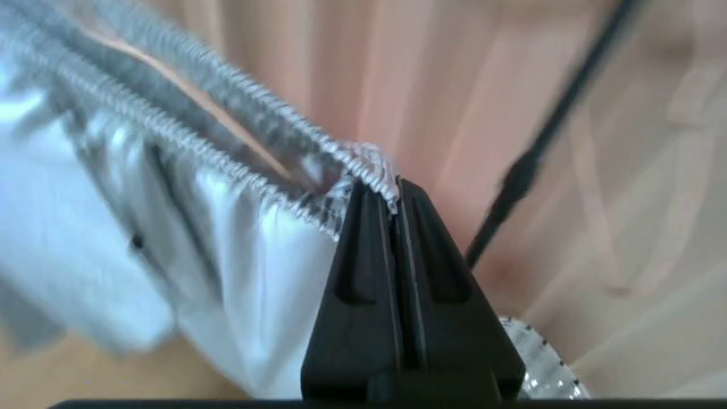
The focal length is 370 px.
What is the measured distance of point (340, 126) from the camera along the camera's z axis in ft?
2.546
